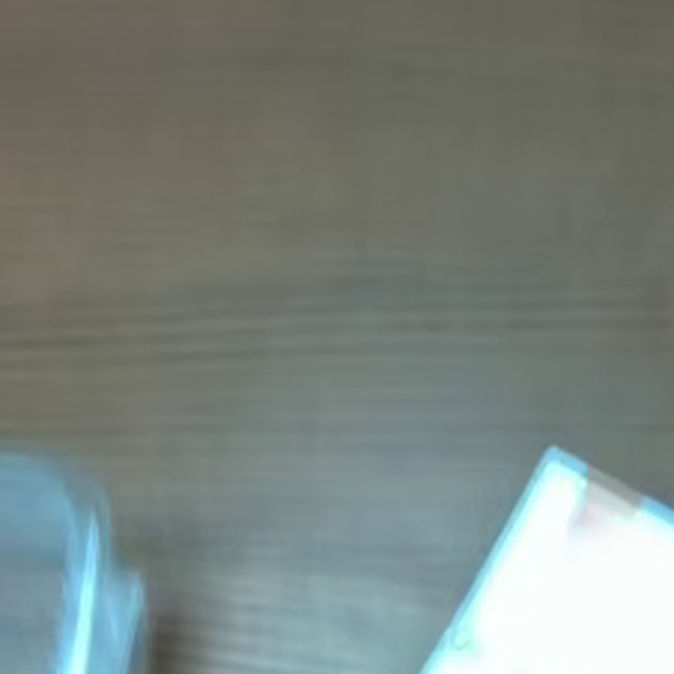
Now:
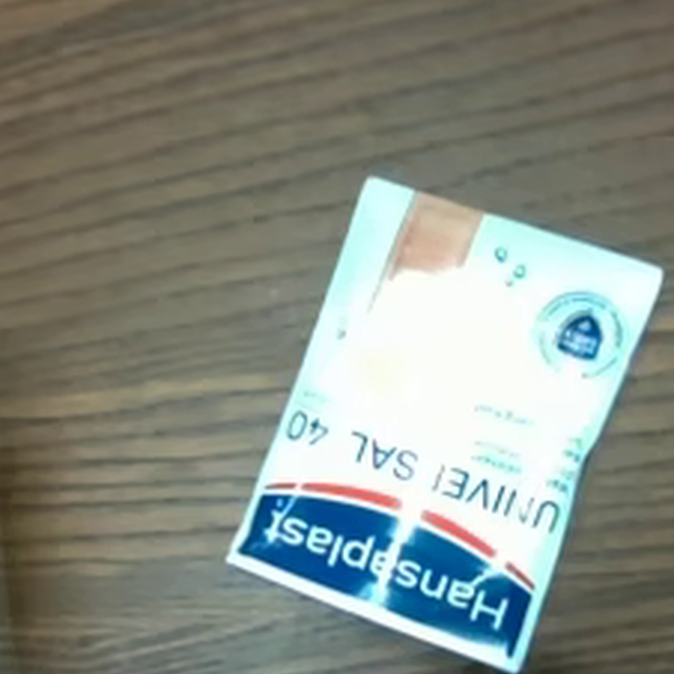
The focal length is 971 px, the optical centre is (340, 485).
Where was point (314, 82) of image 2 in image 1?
[499, 369]
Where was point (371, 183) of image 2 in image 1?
[551, 451]
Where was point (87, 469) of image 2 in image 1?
[243, 646]
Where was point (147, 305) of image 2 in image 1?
[326, 519]
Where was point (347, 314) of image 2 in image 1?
[519, 567]
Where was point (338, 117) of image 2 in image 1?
[515, 401]
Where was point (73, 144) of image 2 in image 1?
[289, 375]
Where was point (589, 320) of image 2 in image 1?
out of view
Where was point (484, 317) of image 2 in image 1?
[634, 594]
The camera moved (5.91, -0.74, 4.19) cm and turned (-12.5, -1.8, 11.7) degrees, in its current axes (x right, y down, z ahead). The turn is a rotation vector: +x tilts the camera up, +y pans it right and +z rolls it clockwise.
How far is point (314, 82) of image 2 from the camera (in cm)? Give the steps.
In image 1: (499, 369)
Lens distortion: small
Without the rotation = (499, 369) rotated by (12.5, 1.8, -11.7) degrees = (489, 109)
Parallax in x = 489 − 314 = 175 px
Pixels from centre = 489 − 340 = 149 px
Depth = (focal length × move right − pixels from centre × move ahead) / parallax = (971 × 5.91 − 149 × 4.19) / 175 = (5738.61 − 624.31) / 175 = 5114.3 / 175 = 29.2 cm
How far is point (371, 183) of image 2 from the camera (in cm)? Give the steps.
In image 1: (551, 451)
Lens distortion: small
Without the rotation = (551, 451) rotated by (12.5, 1.8, -11.7) degrees = (558, 186)
Parallax in x = 558 − 371 = 187 px
Pixels from centre = 558 − 340 = 218 px
Depth = (focal length × move right − pixels from centre × move ahead) / parallax = (971 × 5.91 − 218 × 4.19) / 187 = (5738.61 − 913.42) / 187 = 4825.19 / 187 = 25.8 cm
